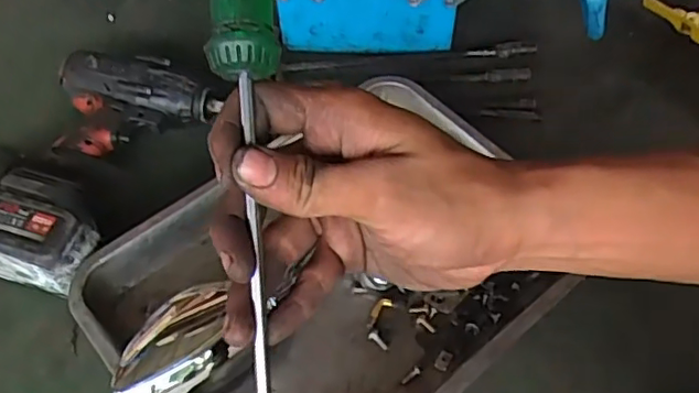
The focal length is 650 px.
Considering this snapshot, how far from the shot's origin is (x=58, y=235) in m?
0.540

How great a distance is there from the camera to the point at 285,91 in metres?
0.264

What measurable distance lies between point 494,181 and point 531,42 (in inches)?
21.11

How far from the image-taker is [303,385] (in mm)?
533

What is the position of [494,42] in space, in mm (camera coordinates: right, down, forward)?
(169, -180, 752)

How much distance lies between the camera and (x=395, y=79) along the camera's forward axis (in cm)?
66.9

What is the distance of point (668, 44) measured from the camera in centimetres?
73.0

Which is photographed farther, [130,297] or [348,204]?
[130,297]

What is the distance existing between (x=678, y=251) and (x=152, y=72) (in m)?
0.537

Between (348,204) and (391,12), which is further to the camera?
(391,12)

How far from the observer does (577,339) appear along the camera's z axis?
56.5 cm

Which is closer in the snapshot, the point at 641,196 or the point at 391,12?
the point at 641,196

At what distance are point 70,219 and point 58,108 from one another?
23.1 cm

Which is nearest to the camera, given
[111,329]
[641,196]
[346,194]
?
[346,194]

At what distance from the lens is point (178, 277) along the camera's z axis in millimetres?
591

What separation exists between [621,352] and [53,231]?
1.644 ft

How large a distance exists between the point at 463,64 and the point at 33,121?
0.485 meters

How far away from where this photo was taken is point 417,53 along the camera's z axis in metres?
0.760

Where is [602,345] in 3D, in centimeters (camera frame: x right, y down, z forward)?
(22.3, 13.1, 56.7)

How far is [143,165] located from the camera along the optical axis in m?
0.653

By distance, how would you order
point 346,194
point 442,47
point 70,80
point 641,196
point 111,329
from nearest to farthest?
point 346,194 < point 641,196 < point 111,329 < point 70,80 < point 442,47

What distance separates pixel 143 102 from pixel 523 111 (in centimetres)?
40.1

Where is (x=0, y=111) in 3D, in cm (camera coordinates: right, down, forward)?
(-39.3, -9.5, 72.9)
